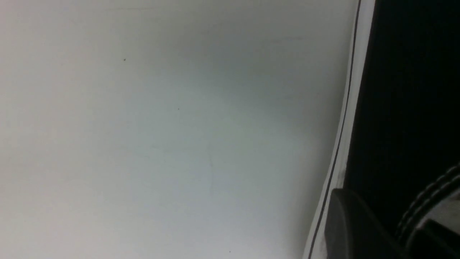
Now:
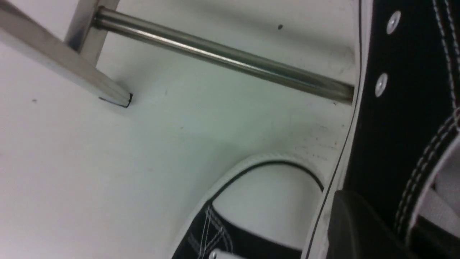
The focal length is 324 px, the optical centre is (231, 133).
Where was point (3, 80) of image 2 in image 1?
out of view
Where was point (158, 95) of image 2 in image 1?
out of view
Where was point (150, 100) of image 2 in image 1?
out of view
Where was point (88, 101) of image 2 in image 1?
out of view
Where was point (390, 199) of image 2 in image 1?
on the gripper
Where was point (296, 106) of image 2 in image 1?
out of view
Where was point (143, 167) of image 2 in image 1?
out of view
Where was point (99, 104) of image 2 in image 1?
out of view
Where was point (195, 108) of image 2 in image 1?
out of view
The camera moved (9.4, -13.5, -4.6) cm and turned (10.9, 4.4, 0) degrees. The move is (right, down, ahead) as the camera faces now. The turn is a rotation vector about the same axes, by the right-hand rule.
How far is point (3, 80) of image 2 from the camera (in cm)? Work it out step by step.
Match in image 1: out of view, so can't triangulate
Estimated depth ≈ 23.9 cm
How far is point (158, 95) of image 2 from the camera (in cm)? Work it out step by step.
Match in image 1: out of view, so can't triangulate
Estimated depth ≈ 24.5 cm
